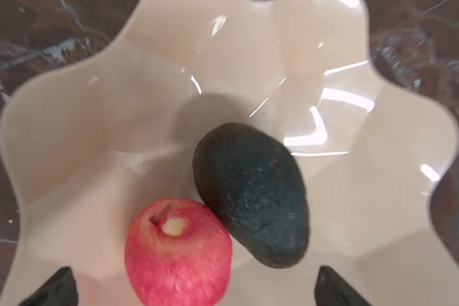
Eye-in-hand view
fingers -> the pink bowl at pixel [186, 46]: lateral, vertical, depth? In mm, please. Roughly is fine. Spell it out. left three millimetres, up fifty-one millimetres, forward one hundred five millimetres
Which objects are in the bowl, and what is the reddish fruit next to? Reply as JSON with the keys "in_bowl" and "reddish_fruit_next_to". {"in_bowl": ["apple", "avocado"], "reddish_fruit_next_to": "avocado"}
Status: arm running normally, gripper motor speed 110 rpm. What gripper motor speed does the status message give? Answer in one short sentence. The gripper motor speed is 110 rpm.
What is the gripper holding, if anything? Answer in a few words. Nothing
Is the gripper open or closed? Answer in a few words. It is open
